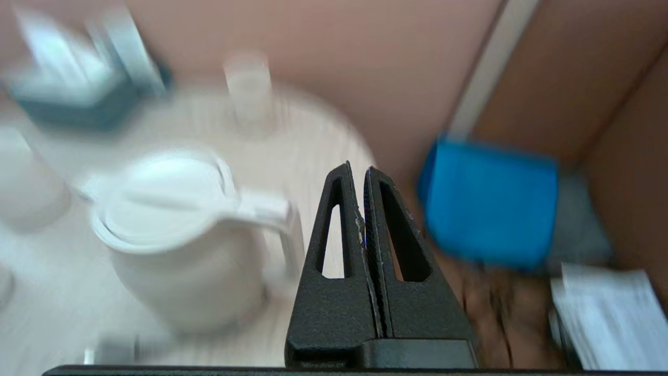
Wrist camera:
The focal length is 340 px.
distance camera the surface at (37, 340)
Report lengths in mm. Answer in a sentence.
I'd estimate 386 mm.
Of the surface at (165, 361) and the surface at (609, 251), which sits deeper in the scene? Answer in a sentence.
That would be the surface at (609, 251).
What distance separates the surface at (588, 291) from the camera? Report lengths in mm. Answer in a sentence.
The camera is 590 mm from the surface at (588, 291).
Which object, the surface at (131, 69) or the surface at (152, 245), has more distance to the camera? Answer in a sentence.
The surface at (131, 69) is farther.
How far from the camera would you say the surface at (547, 58) is? Report lengths in mm. Tell me briefly.
Roughly 625 mm.
